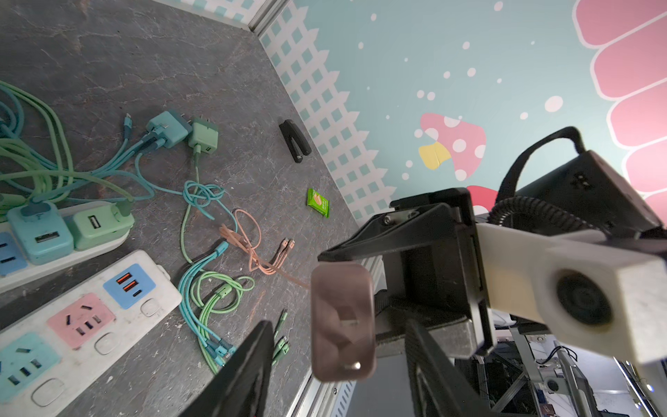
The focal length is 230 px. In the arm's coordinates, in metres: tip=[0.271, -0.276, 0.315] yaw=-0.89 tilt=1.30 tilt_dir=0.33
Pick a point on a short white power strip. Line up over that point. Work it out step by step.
Short white power strip: at (61, 346)
Spot straight below the gripper: (321, 336)
Gap right in the picture ~ -0.056 m
Gap up in the picture ~ 0.015 m (as if seen from straight overhead; perspective puts the point's pixel below the landing spot)
Picture right, in the arm's axes = (cos(yaw), sin(yaw)) = (cos(-0.89), sin(-0.89)) = (0.629, -0.777)
Picture up, in the arm's axes = (-sin(yaw), cos(yaw)) = (0.777, 0.629)
Move = gap right * picture right + gap up * picture up = -0.056 * (0.629, -0.777) + 0.015 * (0.777, 0.629) = (-0.024, 0.053) m
Goal = tip + move = (0.271, -0.276) + (-0.024, 0.053) = (0.247, -0.223) m
Distance to move = sqrt((-0.024)**2 + 0.053**2) = 0.058 m
Lined up before the move (within 0.02 m)? 0.058 >= 0.02, so no
